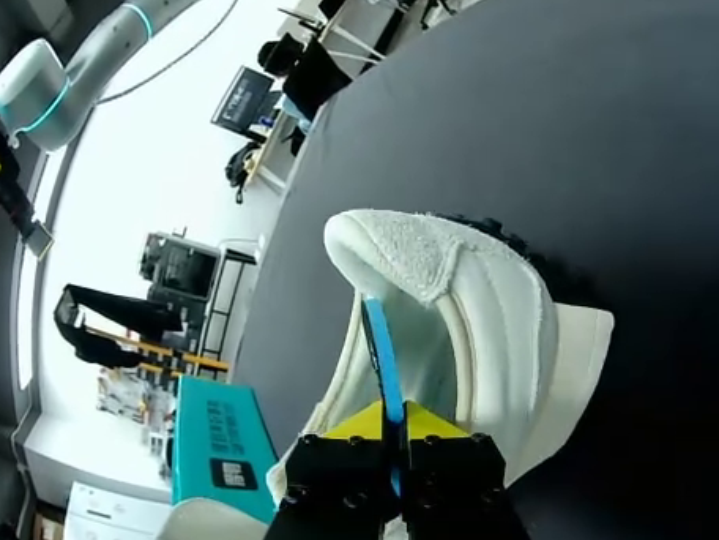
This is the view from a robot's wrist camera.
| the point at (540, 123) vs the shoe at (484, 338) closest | The shoe at (484, 338) |
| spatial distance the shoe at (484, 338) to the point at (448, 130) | 24.5 cm |
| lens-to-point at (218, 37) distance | 237.0 cm |
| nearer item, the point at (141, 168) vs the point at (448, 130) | The point at (448, 130) |
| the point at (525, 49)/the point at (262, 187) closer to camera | The point at (525, 49) |
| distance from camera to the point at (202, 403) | 46.3 cm |
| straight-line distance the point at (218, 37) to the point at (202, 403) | 325.1 cm |
